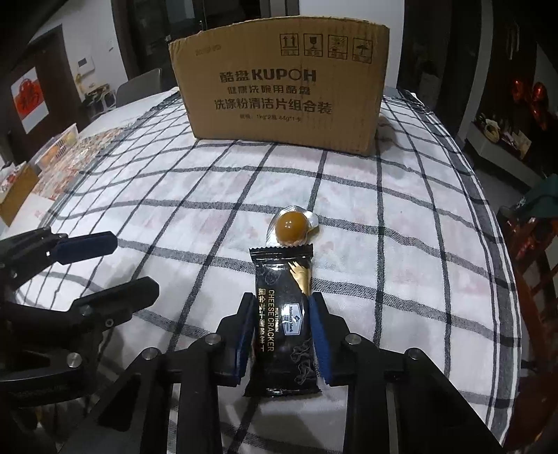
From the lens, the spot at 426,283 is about 0.13 metres away.
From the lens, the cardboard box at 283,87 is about 0.17 metres away.
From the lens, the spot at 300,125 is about 0.21 metres away.
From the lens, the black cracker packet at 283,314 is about 0.12 metres away.
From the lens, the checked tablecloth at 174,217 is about 0.18 metres away.
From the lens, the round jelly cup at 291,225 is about 0.15 metres away.
